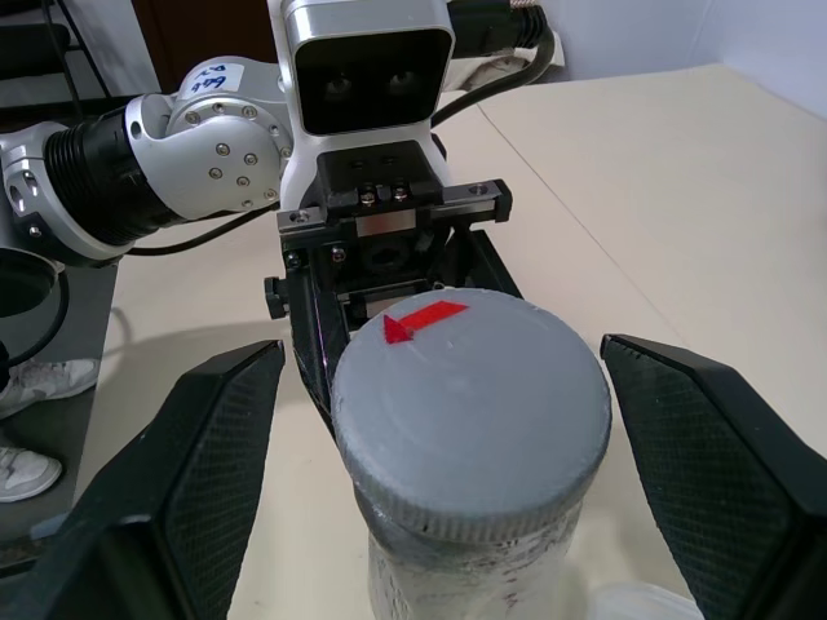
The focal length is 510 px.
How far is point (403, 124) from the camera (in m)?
0.169
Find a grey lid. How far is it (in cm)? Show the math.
Position in the image: (472, 425)
Edges: (334, 415), (610, 415)
Apparent span = 610 − 334 = 276 px
Physical span ≈ 4.7 cm
Distance from the camera = focal length × physical span ÷ apparent span = 510 × 4.7 ÷ 276 = 8.7 cm
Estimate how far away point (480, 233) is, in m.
0.175
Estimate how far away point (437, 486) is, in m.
0.074
